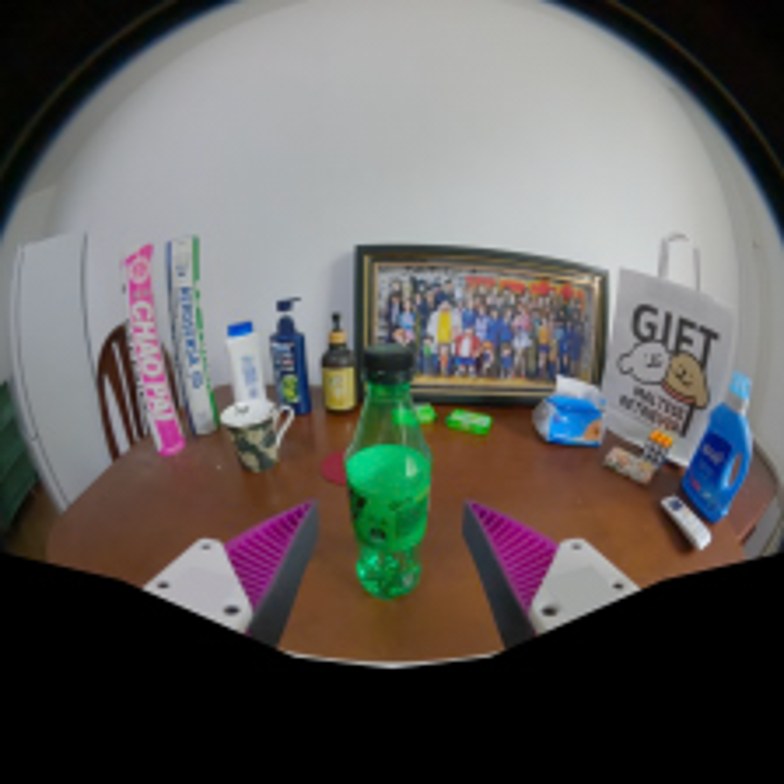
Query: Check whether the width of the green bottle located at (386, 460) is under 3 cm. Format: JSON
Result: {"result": false}
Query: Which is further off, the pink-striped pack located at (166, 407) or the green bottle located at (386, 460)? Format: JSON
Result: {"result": "pink-striped pack"}
